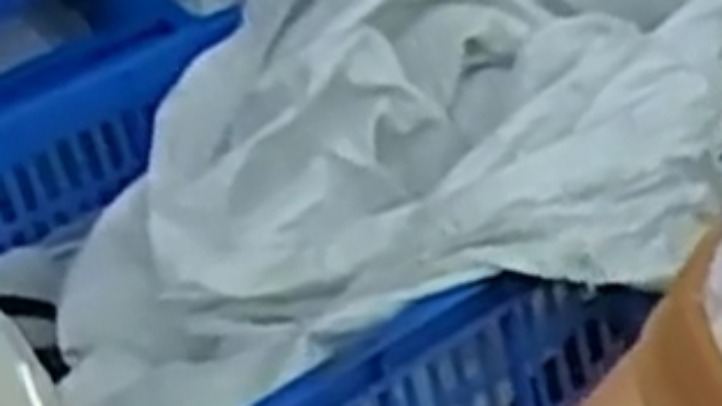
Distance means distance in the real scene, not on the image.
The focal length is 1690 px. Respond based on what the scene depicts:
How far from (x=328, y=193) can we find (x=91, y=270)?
6.18 inches

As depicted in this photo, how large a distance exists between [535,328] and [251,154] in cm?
17.4

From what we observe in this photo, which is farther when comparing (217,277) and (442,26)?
(442,26)

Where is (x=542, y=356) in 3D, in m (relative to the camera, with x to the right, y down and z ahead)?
(0.096, 0.081, 0.895)

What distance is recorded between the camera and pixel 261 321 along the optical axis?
0.876 metres

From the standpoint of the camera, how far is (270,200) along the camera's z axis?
930 millimetres

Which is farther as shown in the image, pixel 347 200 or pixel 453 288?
pixel 347 200

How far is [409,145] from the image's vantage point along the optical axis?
3.143 ft

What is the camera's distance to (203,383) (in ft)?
2.744

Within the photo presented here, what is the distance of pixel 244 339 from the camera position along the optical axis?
880 mm

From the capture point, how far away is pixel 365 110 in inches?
36.60

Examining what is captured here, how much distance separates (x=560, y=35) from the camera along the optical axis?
3.044 feet

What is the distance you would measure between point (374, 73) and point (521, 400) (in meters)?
0.196

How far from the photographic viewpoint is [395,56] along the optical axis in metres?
0.950

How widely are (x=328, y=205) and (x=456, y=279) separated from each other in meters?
0.158

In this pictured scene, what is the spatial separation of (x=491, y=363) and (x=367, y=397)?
0.101 metres

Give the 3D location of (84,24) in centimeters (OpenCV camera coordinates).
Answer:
(-22.3, -14.5, 139.0)

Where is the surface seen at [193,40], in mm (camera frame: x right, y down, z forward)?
(-107, -105, 1098)

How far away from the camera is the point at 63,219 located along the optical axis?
1.114 m

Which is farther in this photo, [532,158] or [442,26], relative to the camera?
[442,26]

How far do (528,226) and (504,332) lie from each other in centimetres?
8.1
